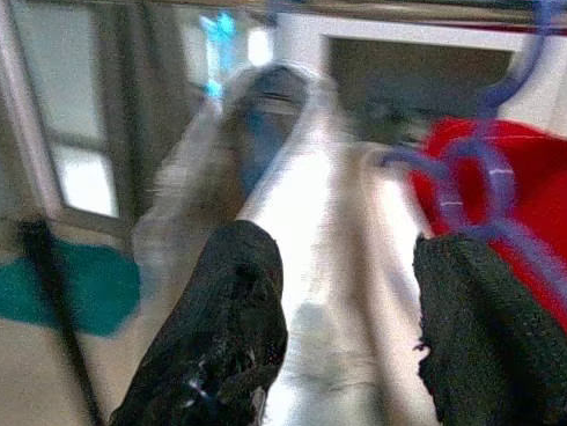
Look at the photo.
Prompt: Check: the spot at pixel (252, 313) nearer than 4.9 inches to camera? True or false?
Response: true

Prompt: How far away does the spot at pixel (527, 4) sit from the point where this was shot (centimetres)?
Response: The depth is 14 centimetres.

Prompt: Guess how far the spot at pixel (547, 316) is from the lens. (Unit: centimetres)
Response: 7 centimetres.

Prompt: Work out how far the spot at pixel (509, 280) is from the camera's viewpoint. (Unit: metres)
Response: I'd estimate 0.07 metres.

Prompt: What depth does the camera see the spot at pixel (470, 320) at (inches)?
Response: It's 3 inches away.

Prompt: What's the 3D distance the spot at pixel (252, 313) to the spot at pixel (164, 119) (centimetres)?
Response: About 99 centimetres apart.

